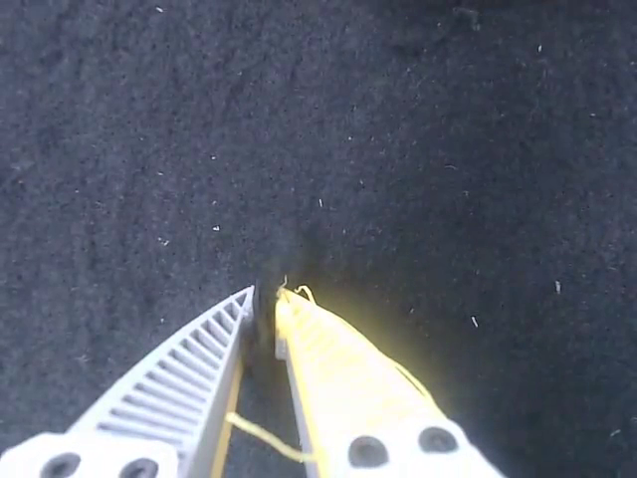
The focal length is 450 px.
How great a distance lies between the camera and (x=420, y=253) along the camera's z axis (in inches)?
5.59

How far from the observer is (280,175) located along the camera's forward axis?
14.2cm

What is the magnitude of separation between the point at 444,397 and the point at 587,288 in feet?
0.19

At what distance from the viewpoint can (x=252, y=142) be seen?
143mm

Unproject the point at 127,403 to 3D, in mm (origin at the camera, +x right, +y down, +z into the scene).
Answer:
(-35, 33, 88)

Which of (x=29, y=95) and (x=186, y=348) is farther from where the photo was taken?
(x=29, y=95)

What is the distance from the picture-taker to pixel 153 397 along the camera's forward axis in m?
0.09

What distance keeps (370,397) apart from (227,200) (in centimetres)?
7.7

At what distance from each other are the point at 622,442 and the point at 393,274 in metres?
0.09

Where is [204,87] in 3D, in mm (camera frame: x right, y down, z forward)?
(-33, -47, 143)

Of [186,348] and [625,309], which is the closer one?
[186,348]

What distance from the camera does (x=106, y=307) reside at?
13.6 centimetres

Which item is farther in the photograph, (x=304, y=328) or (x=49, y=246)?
(x=49, y=246)

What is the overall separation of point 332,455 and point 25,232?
0.378 ft

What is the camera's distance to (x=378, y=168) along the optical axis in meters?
0.14

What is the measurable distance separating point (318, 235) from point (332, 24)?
0.227 ft

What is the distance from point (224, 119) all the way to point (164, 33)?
3.4 cm

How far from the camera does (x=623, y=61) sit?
15.0cm

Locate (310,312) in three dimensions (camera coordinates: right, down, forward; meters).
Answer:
(0.001, 0.020, 0.116)

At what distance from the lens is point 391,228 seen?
14.2 centimetres

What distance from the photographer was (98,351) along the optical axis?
135 millimetres
